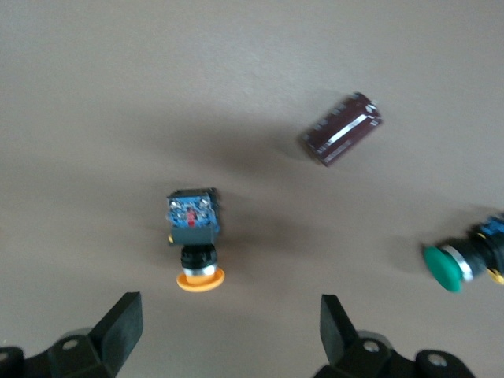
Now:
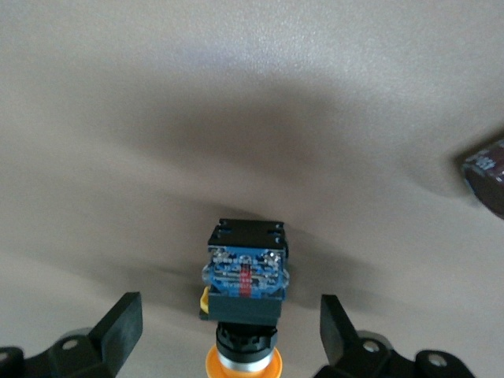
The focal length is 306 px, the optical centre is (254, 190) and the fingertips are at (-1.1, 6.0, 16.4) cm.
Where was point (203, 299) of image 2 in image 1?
[169, 235]
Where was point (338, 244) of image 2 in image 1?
[251, 198]
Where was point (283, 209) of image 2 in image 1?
[214, 179]
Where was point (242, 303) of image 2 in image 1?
[190, 231]
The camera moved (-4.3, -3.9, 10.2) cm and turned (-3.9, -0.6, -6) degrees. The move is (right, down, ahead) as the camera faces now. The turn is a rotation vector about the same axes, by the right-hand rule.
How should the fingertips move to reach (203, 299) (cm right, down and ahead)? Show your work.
Same point in image 1: (169, 235)
Lens distortion: small
Without the rotation = (169, 235) rotated by (3.9, 0.6, 6) degrees = (170, 205)
Shift in y = 205 - 299 = -94 px
Pixels from centre = 205 - 190 = 15 px
Depth = (focal length * move down - pixels from centre * move ahead) / shift = (306 * (-3.9) - 15 * 10.2) / (-94) = (-1193.4 - 153) / (-94) = -1346.4 / (-94) = 14.3 cm
Right of the camera = (x - centre x) * depth / focal length = (203 - 254) * 14.3 / 306 = -2.4 cm
Down from the camera = (y - centre y) * depth / focal length = (299 - 190) * 14.3 / 306 = 5.1 cm
Offset = (right, down, depth) - fingertips = (-2.4, 5.1, 14.3) - (-1.1, 6.0, 16.4) = (-1.3, -0.9, -2.1) cm
Between the fingers? maybe
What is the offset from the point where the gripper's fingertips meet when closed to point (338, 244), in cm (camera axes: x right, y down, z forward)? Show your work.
Same point in image 1: (251, 198)
Lens distortion: small
Without the rotation = (251, 198) rotated by (3.9, 0.6, 6) degrees = (254, 177)
Shift in x = 254 - 338 = -84 px
Pixels from centre = 254 - 254 = 0 px
Depth = (focal length * move right - pixels from centre * move ahead) / shift = (306 * (-4.3) - 0 * 10.2) / (-84) = (-1315.8 - 0) / (-84) = -1315.8 / (-84) = 15.7 cm
Right of the camera = (x - centre x) * depth / focal length = (338 - 254) * 15.7 / 306 = 4.3 cm
Down from the camera = (y - centre y) * depth / focal length = (244 - 190) * 15.7 / 306 = 2.8 cm
Offset = (right, down, depth) - fingertips = (4.3, 2.8, 15.7) - (-1.1, 6.0, 16.4) = (5.4, -3.2, -0.7) cm
Between the fingers? no
